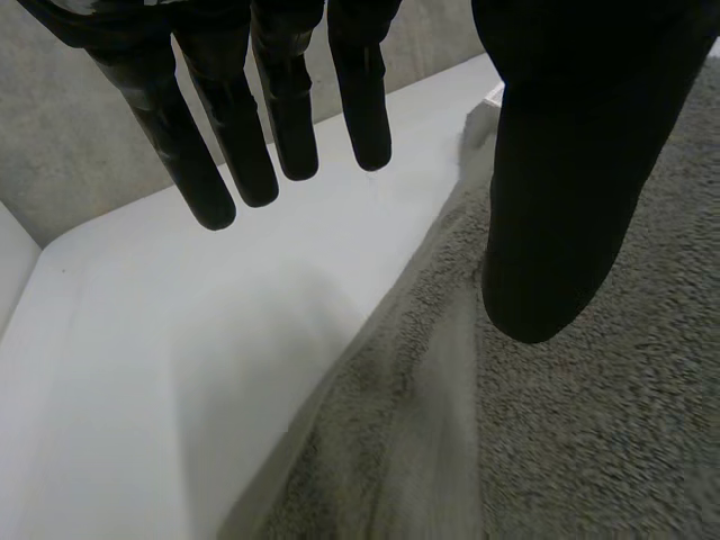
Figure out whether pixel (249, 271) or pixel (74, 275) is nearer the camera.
pixel (249, 271)
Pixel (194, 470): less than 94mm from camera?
no
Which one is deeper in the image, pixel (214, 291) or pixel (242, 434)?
pixel (214, 291)
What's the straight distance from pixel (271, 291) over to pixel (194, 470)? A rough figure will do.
approximately 131mm
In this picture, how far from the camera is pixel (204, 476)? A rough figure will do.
approximately 208mm
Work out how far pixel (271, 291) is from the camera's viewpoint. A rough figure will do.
approximately 313mm
